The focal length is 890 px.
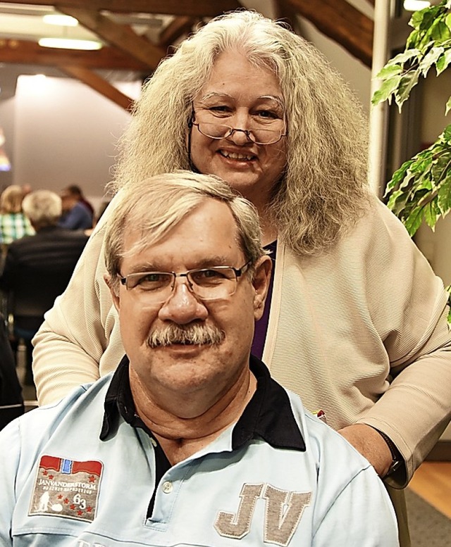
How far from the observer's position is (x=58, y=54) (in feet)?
20.7

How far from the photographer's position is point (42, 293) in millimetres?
5617

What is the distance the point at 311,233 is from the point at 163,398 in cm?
59

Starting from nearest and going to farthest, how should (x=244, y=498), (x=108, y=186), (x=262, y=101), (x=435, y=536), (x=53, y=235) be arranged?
(x=244, y=498) → (x=262, y=101) → (x=108, y=186) → (x=435, y=536) → (x=53, y=235)

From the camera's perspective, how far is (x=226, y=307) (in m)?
1.38

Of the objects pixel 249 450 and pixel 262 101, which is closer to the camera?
pixel 249 450

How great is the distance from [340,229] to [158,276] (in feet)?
2.02

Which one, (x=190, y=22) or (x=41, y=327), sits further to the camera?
(x=190, y=22)

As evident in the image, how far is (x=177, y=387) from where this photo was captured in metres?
1.36

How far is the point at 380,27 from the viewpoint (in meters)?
5.14

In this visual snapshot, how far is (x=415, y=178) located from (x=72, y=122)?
4.66m

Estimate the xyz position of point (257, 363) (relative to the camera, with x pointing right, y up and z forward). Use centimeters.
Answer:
(5, -15, 152)

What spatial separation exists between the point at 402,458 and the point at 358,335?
0.26 m

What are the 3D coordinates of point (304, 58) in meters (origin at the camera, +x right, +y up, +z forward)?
(0.16, 0.44, 1.84)

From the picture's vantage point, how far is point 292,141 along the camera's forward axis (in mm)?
1806

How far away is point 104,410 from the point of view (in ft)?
4.85

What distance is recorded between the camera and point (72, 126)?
6.46 meters

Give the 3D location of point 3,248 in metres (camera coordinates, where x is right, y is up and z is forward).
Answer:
(-1.44, 0.16, 5.79)

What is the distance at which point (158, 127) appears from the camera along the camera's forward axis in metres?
1.89

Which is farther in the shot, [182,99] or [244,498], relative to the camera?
[182,99]

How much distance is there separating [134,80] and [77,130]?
56 centimetres

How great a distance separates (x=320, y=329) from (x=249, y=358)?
1.17ft

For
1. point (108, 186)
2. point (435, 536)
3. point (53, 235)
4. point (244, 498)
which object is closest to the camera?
point (244, 498)
